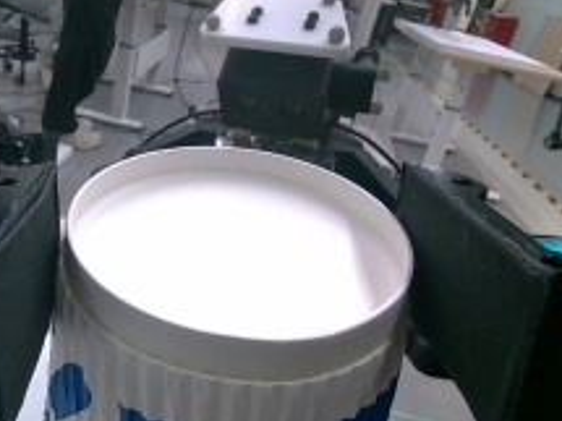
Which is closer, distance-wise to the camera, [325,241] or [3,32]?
[325,241]

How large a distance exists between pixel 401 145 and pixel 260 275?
11.183 feet

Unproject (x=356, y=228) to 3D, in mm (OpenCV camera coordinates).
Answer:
(13, 3, 104)

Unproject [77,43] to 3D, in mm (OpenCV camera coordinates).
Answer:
(-787, -651, 2087)

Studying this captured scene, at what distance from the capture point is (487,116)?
4.066 metres

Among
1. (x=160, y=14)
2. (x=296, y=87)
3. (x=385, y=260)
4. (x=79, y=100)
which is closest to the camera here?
(x=385, y=260)

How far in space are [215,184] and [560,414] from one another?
0.064 meters

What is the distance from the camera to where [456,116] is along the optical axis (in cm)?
278.2

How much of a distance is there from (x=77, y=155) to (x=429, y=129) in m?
1.769

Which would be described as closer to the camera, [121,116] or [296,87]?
[296,87]

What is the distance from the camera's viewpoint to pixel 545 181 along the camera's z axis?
3.224 m

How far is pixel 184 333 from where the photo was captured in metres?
0.075

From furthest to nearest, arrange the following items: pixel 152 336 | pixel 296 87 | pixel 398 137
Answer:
1. pixel 398 137
2. pixel 296 87
3. pixel 152 336

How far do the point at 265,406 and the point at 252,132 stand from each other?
157mm

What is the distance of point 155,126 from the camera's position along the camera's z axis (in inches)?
110.04

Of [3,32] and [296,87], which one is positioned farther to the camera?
[3,32]

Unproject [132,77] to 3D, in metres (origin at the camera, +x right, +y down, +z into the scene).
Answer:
(-0.712, -0.640, 2.630)

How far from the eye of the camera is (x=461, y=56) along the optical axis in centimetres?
255.2

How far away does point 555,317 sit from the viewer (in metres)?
0.076

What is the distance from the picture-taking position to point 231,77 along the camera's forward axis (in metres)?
0.208

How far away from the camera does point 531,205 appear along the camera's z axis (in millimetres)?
2937

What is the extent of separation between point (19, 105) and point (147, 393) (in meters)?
2.790
